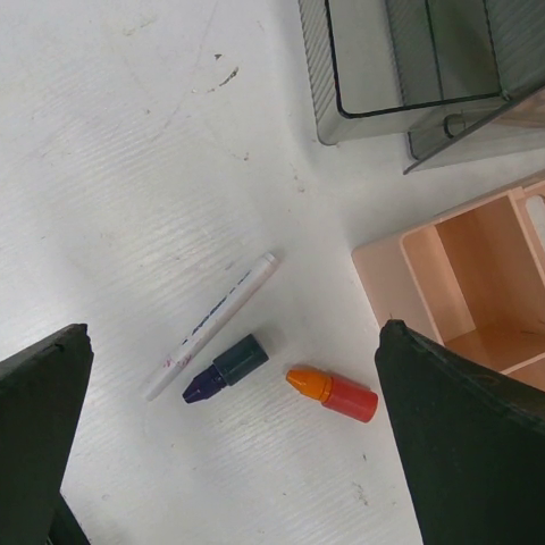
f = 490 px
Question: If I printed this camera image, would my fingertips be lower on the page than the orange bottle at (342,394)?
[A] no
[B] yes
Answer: A

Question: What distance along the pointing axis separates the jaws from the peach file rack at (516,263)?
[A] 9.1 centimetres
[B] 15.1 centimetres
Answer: A

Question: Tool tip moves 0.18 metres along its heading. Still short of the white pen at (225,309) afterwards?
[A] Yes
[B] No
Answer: B

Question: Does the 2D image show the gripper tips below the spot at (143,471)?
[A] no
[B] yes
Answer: A

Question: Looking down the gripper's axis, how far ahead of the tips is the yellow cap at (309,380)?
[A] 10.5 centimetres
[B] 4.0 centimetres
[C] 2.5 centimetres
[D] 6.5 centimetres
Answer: D

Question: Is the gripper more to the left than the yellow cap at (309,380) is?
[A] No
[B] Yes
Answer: B

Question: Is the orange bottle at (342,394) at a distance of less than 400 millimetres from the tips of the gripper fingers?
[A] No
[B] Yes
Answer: B

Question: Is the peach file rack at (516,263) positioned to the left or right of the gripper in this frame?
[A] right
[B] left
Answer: A

